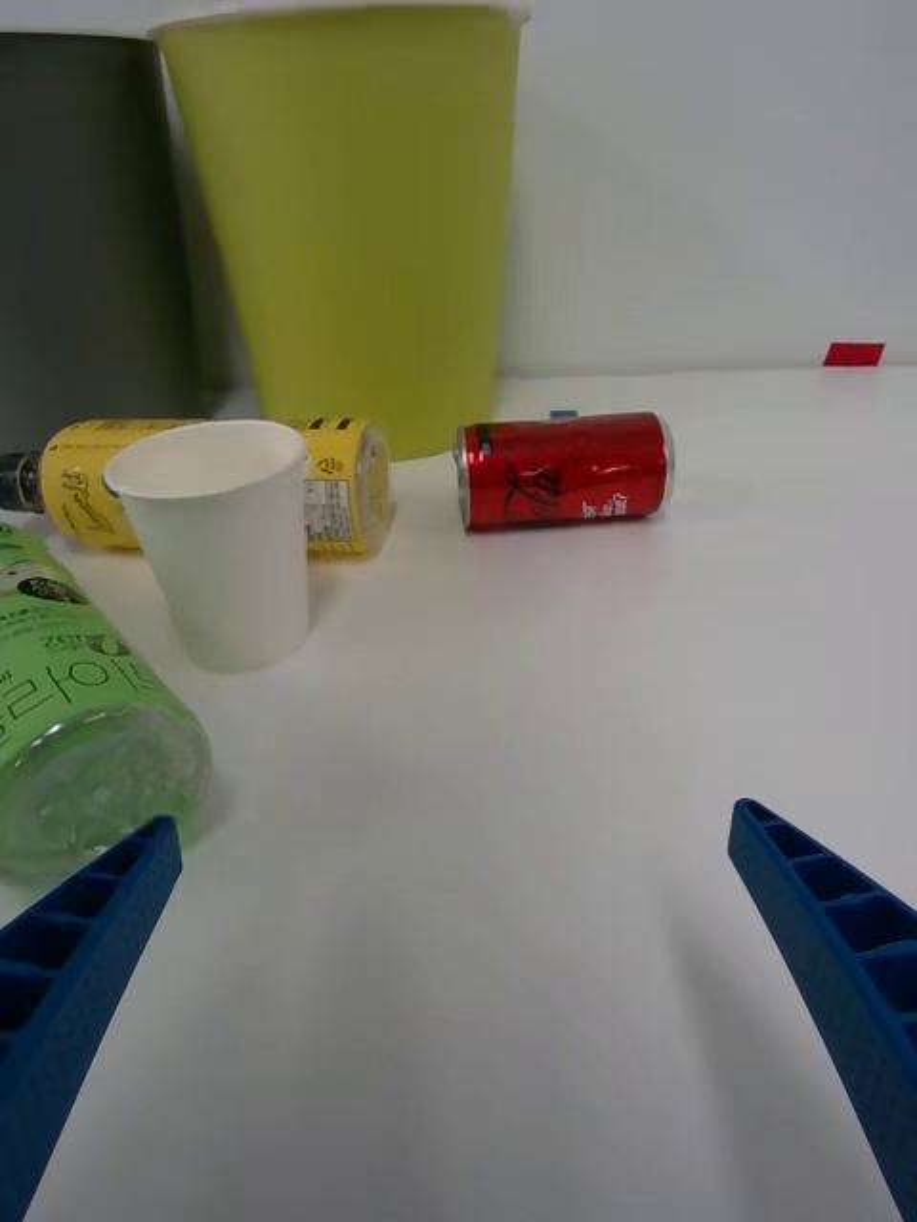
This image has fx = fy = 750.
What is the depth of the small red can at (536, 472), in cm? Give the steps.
Real size ≈ 10.5 cm
Opposite edges: (459, 479), (672, 462)
Apparent size = √((672 − 459)² + (479 − 462)²) = 214 px
Depth = focal length × real size ÷ apparent size = 750 × 10.5 ÷ 214 = 36.8 cm
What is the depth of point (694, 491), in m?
0.420
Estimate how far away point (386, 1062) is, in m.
0.173
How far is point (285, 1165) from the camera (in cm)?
15.6
